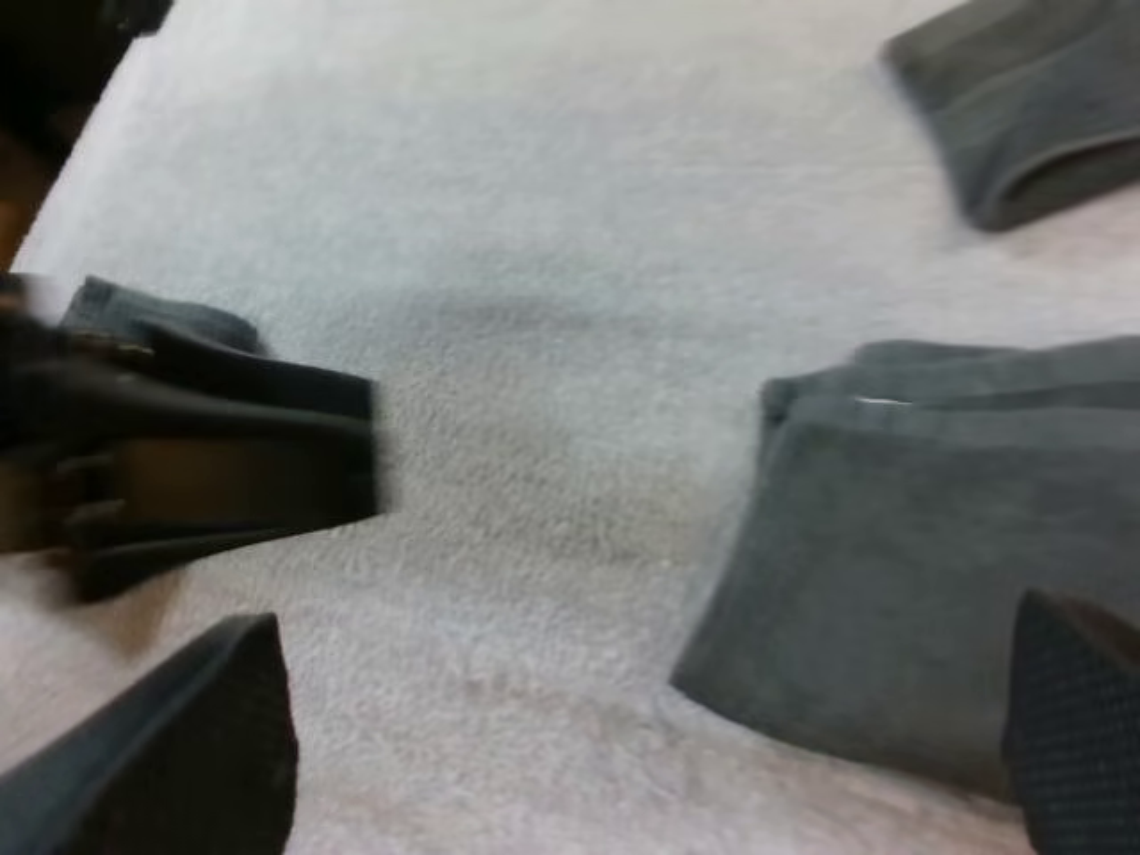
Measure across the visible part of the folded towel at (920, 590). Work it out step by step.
Actual size ~ 15.7 cm
Edges: (873, 764), (987, 348)
Apparent size = sqrt((987 - 873)**2 + (764 - 348)**2) = 431 px
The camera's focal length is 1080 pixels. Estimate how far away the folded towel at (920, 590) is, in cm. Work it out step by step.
Distance from the camera = focal length * actual size / apparent size = 1080 * 15.7 / 431 = 39.3 cm
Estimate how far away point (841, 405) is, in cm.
42.0
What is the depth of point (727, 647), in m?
0.403
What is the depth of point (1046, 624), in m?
0.102
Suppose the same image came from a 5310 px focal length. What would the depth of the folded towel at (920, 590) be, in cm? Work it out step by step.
Distance from the camera = focal length * actual size / apparent size = 5310 * 15.7 / 431 = 193.4 cm
